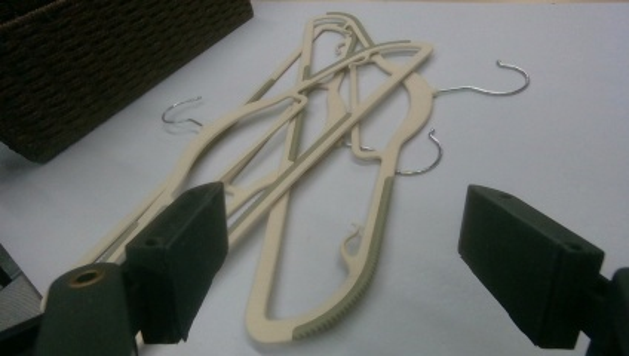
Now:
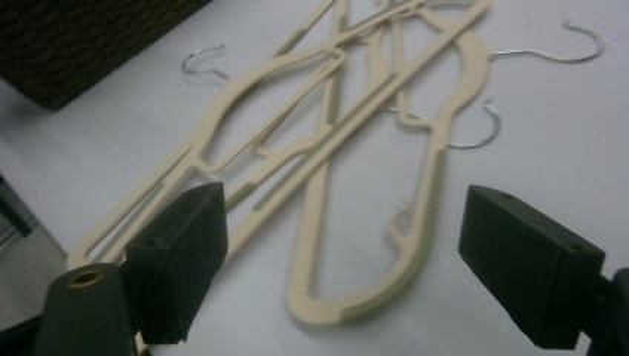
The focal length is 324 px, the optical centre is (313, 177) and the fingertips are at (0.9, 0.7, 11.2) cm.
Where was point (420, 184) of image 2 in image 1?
[370, 209]
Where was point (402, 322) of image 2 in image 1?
[352, 337]
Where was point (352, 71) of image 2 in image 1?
[313, 113]
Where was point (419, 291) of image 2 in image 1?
[366, 306]
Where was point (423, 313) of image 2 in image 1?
[372, 328]
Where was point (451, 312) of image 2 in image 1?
[397, 324]
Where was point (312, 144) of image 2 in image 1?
[275, 179]
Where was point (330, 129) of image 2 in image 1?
[291, 164]
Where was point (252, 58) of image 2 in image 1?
[226, 107]
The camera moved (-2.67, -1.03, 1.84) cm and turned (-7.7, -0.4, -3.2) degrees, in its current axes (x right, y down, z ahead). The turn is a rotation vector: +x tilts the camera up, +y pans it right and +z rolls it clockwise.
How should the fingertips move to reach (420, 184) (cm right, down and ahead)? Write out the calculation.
Same point in image 1: (370, 209)
Lens distortion: small
Corrected for the turn = (370, 209) rotated by (7.7, 0.4, 3.2) degrees = (371, 169)
Parallax in x = 371 − 420 = -49 px
Pixels from centre = 371 − 313 = 58 px
Depth = (focal length × move right − pixels from centre × move ahead) ÷ parallax = (324 × (-2.67) − 58 × 1.84) ÷ (-49) = (-865.08 − 106.72) ÷ (-49) = -971.8 ÷ (-49) = 19.8 cm
Right of the camera = (x − centre x) × depth ÷ focal length = (420 − 313) × 19.8 ÷ 324 = 6.5 cm
Down from the camera = (y − centre y) × depth ÷ focal length = (184 − 177) × 19.8 ÷ 324 = 0.4 cm
Offset = (right, down, depth) − fingertips = (6.5, 0.4, 19.8) − (0.9, 0.7, 11.2) = (5.6, -0.3, 8.6) cm
Between the fingers? no
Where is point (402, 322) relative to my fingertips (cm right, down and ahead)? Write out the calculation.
Same point in image 1: (352, 337)
Lens distortion: small
Corrected for the turn = (352, 337) rotated by (7.7, 0.4, 3.2) degrees = (345, 288)
Parallax in x = 345 − 402 = -57 px
Pixels from centre = 345 − 313 = 32 px
Depth = (focal length × move right − pixels from centre × move ahead) ÷ parallax = (324 × (-2.67) − 32 × 1.84) ÷ (-57) = (-865.08 − 58.88) ÷ (-57) = -923.96 ÷ (-57) = 16.2 cm
Right of the camera = (x − centre x) × depth ÷ focal length = (402 − 313) × 16.2 ÷ 324 = 4.5 cm
Down from the camera = (y − centre y) × depth ÷ focal length = (322 − 177) × 16.2 ÷ 324 = 7.2 cm
Offset = (right, down, depth) − fingertips = (4.5, 7.2, 16.2) − (0.9, 0.7, 11.2) = (3.6, 6.5, 5.0) cm
Between the fingers? no
